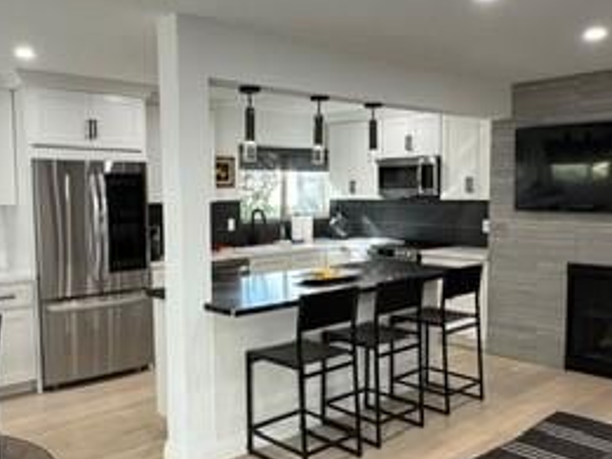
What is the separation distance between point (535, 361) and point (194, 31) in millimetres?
4063

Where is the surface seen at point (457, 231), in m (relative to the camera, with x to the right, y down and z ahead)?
(1.67, 0.03, 6.89)

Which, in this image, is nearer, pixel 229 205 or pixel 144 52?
pixel 144 52

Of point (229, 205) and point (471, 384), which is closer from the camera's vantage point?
point (471, 384)

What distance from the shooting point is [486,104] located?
536cm

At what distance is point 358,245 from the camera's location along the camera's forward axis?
7092mm

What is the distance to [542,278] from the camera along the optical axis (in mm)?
5397

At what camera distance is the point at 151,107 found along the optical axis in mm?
5677

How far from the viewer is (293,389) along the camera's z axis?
4.00 metres

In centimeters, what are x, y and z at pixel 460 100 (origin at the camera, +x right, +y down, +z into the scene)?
(125, -105, 511)

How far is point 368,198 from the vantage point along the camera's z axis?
7.44m

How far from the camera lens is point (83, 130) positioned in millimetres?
4989

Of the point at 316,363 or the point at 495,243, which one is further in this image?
the point at 495,243

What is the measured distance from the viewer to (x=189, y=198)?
3.27 m

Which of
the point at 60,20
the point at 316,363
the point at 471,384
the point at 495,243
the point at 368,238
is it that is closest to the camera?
the point at 60,20

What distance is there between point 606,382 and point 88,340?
13.6 feet

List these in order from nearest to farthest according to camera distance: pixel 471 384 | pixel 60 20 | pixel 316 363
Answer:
1. pixel 60 20
2. pixel 316 363
3. pixel 471 384

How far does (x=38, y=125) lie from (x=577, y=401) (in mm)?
4545

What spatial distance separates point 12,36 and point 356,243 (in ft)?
14.5

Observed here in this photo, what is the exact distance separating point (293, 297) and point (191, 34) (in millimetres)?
1525

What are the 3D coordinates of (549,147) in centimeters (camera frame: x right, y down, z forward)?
(204, -69, 527)

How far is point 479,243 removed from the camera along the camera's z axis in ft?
22.1

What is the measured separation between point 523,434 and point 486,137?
10.1ft
